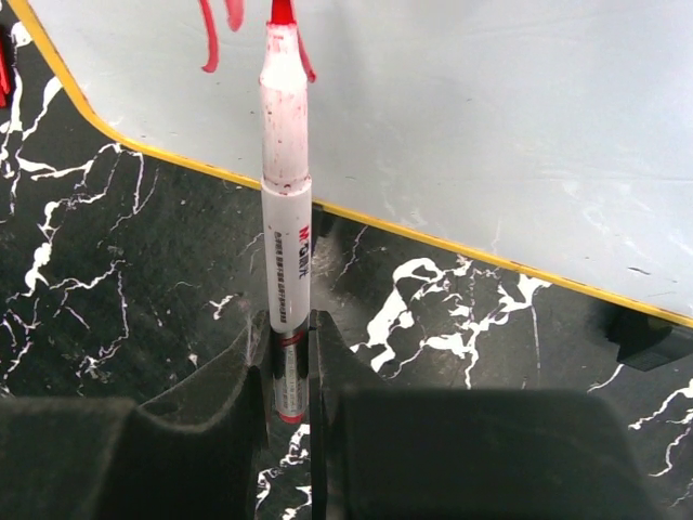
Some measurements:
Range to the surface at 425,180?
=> 0.151 metres
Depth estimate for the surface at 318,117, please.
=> 0.135 metres
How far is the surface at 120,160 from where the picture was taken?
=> 0.222 metres
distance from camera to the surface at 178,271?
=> 0.232 metres
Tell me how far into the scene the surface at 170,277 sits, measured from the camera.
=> 0.233 metres
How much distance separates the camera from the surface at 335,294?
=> 0.226 metres
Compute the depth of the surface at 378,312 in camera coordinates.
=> 0.226 metres
